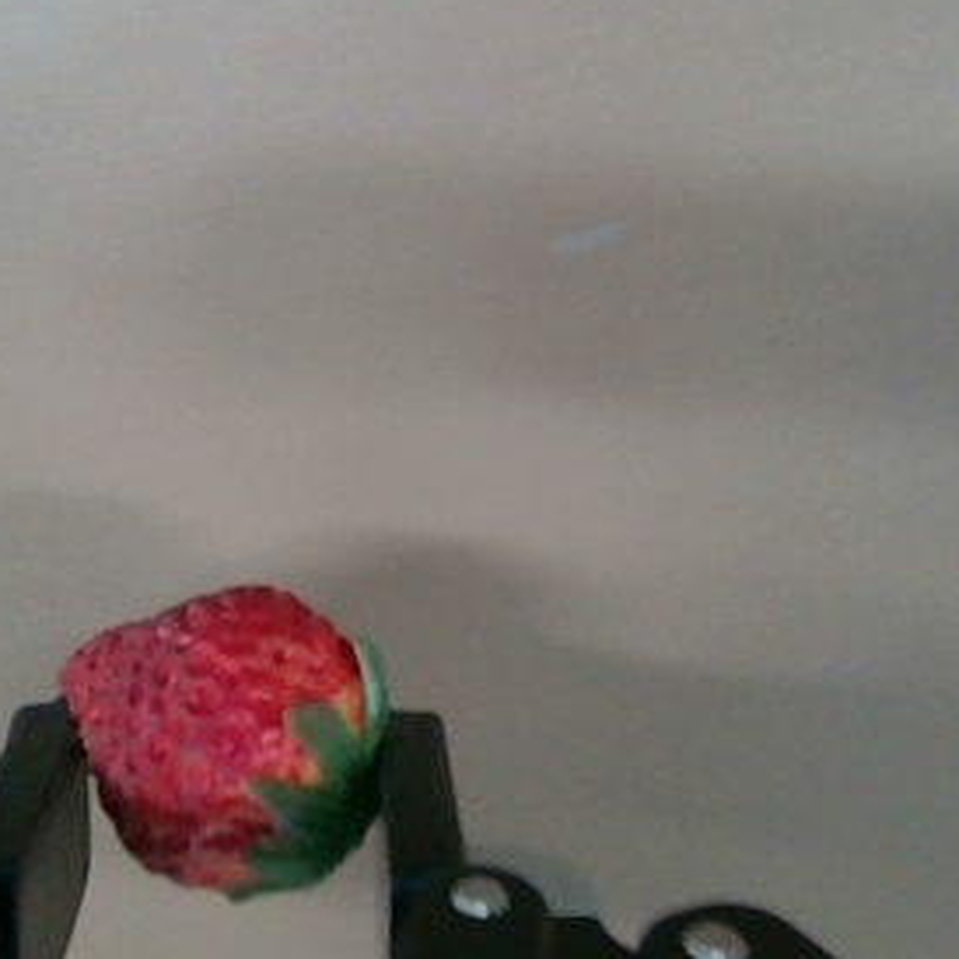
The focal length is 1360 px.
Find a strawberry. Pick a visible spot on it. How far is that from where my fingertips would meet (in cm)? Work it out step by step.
Where the fingertips would meet: pixel (238, 789), depth ≈ 16.4 cm
Strawberry: pixel (229, 712), depth ≈ 13.9 cm
Forward = object depth - fingertip depth = 13.9 - 16.4 = -2.5 cm
Right of the fingertips ≈ 0.1 cm
Down from the fingertips ≈ -1.7 cm
Distance = sqrt(forward^2 + right^2 + down^2) = sqrt((-2.5)^2 + 0.1^2 + (-1.7)^2) = 3.0 cm
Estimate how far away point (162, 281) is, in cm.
18.7
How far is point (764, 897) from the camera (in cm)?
19.2
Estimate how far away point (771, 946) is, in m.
0.11
